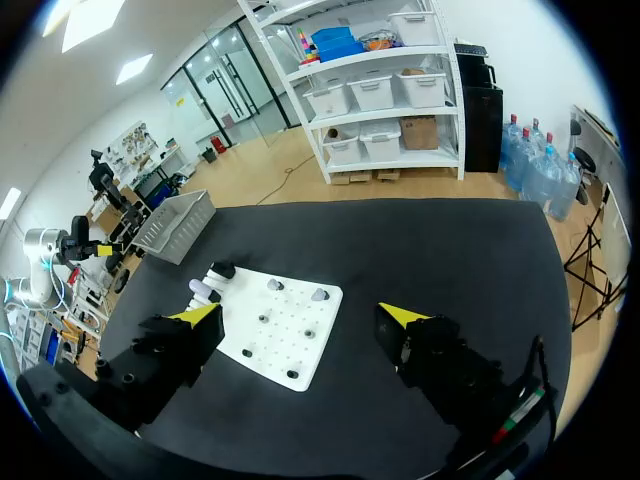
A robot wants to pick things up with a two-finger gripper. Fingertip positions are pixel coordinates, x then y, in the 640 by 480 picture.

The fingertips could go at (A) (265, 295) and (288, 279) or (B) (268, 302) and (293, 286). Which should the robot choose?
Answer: A

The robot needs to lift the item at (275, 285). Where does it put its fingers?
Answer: [[267, 295], [286, 278]]

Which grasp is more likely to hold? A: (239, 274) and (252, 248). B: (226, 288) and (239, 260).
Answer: B

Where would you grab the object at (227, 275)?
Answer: [[212, 274], [242, 271]]

